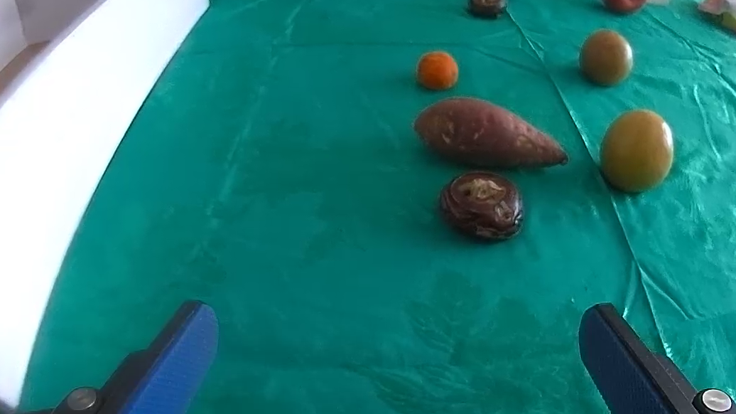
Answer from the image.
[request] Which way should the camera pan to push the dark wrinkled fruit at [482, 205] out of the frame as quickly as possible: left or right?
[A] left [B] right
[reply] [A] left
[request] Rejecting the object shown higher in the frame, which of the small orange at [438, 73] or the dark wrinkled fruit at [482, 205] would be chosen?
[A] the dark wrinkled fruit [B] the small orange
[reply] [A] the dark wrinkled fruit
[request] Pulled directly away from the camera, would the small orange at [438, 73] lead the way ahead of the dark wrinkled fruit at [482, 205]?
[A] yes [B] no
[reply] [A] yes
